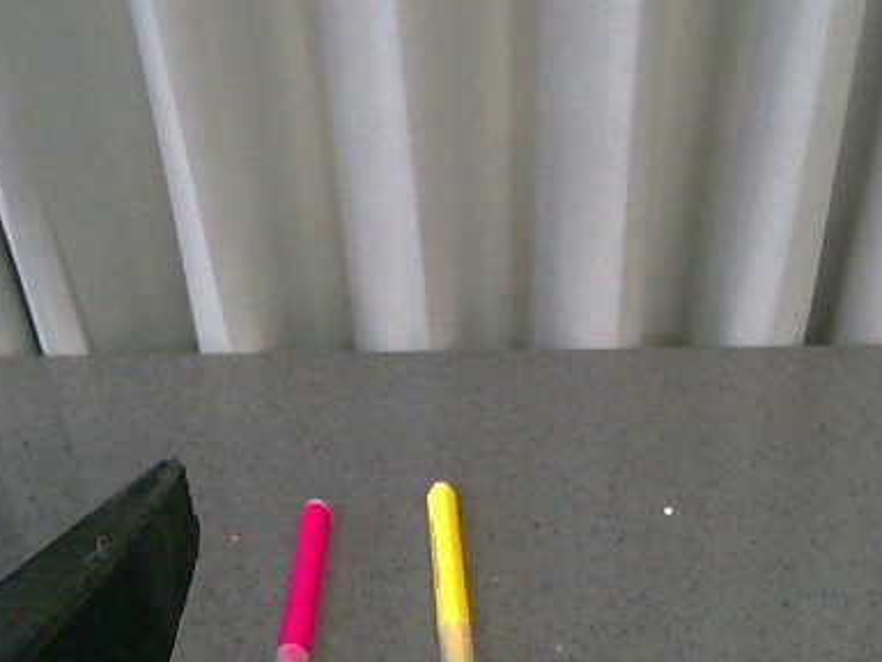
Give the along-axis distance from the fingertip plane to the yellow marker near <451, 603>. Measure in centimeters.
approximately 23.5 centimeters
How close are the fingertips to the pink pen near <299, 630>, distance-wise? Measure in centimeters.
approximately 37.3 centimeters
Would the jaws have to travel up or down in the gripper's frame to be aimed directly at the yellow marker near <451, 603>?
down
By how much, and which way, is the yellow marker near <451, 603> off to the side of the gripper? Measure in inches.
left by 0.9 inches
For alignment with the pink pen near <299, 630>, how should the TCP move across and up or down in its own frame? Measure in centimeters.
left by 9.5 centimeters, down by 28.9 centimeters
